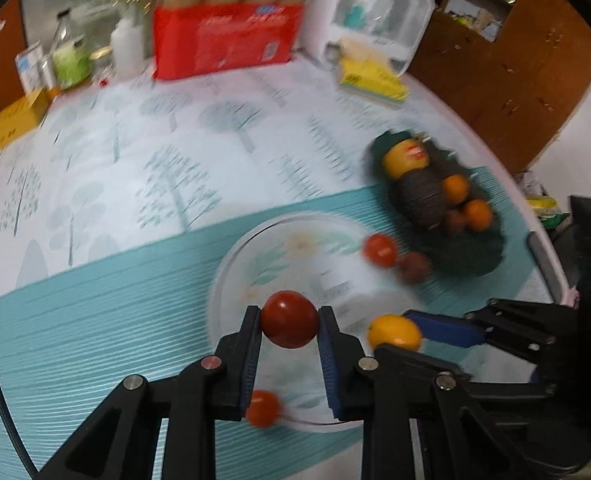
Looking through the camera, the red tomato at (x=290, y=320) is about 110 mm away.
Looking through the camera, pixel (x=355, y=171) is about 315 mm away.
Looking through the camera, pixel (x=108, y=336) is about 161 mm away.
